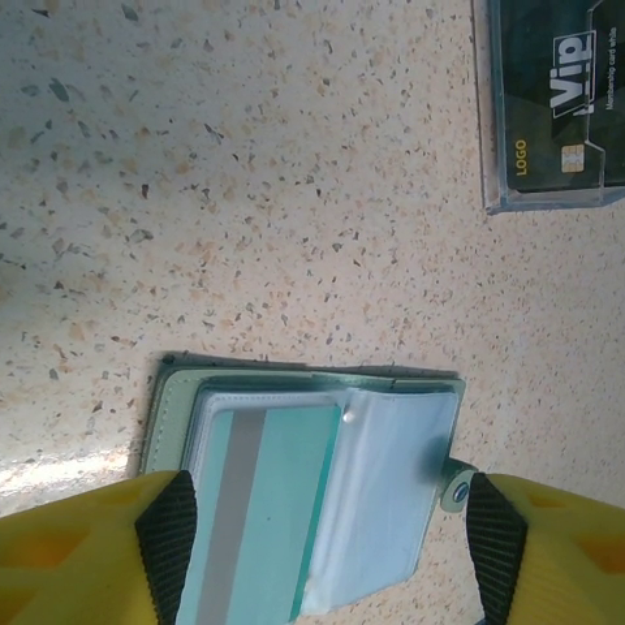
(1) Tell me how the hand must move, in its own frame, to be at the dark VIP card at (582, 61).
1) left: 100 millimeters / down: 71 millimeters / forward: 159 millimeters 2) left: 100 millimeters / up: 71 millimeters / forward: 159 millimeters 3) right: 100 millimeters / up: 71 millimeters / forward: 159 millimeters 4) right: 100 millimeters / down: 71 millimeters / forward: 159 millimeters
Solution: 3
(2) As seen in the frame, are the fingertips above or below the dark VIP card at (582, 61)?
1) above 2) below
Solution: 2
